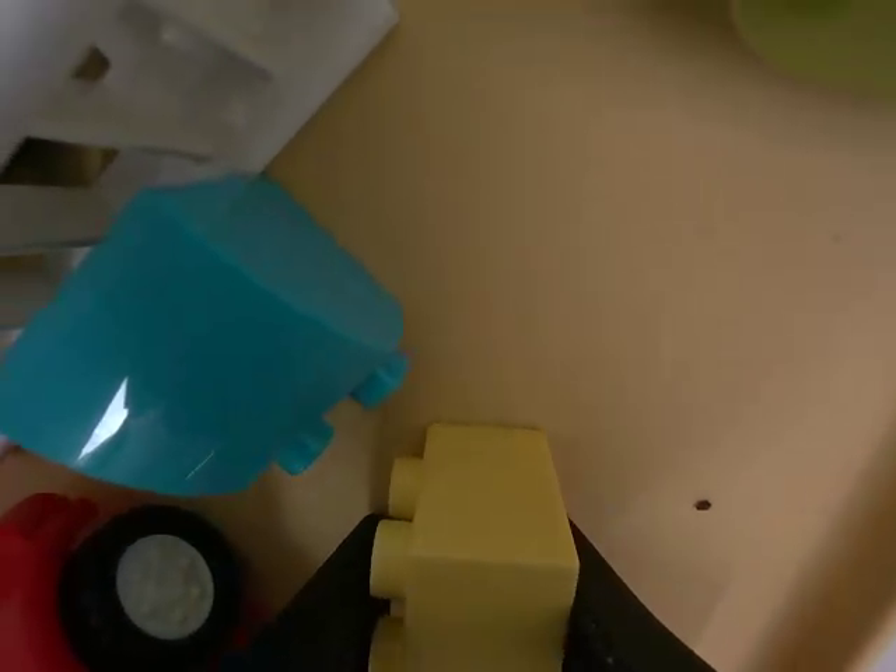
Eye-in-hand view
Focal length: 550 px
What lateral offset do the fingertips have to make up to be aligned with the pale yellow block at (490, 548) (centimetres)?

0.3 to the right

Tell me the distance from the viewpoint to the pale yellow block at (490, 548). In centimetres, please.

6.3

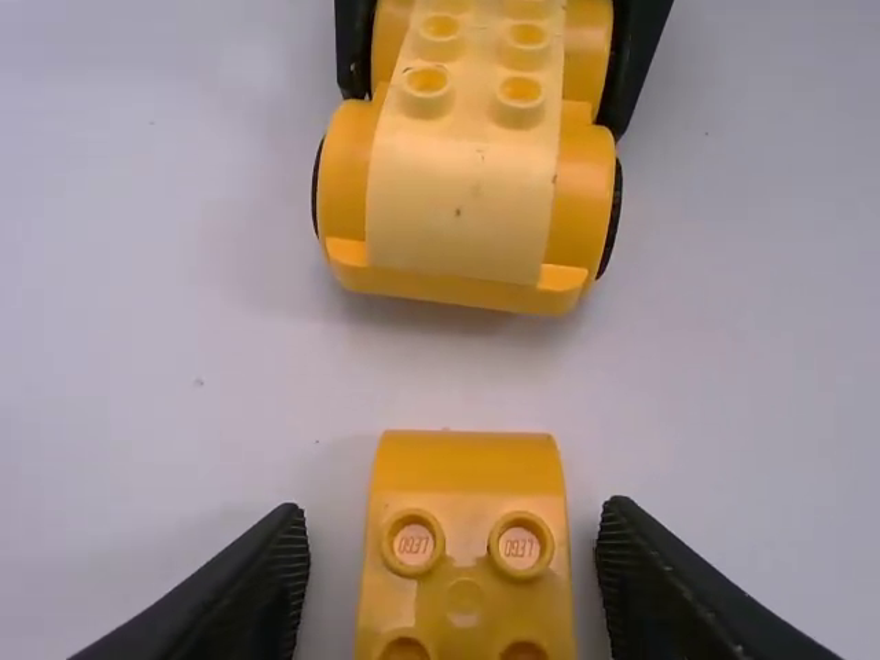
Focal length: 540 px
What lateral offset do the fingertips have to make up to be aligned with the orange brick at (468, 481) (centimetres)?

0.2 to the right

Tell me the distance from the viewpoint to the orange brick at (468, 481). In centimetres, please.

8.5

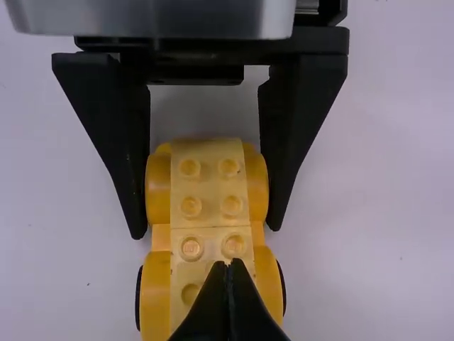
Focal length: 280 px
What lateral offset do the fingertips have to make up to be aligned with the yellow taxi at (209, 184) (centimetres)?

0.8 to the left

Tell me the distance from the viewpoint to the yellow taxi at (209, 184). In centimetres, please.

11.2

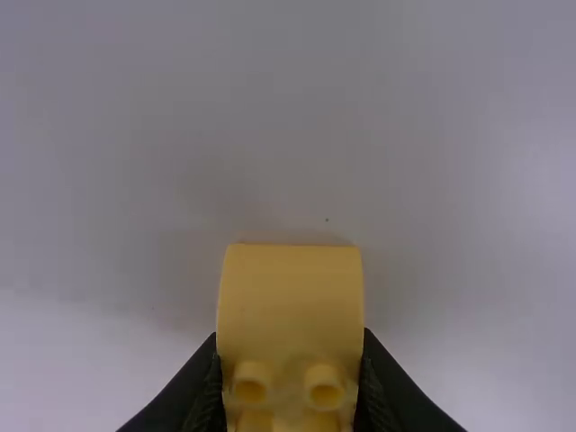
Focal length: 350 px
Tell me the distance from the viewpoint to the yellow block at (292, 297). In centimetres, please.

7.8

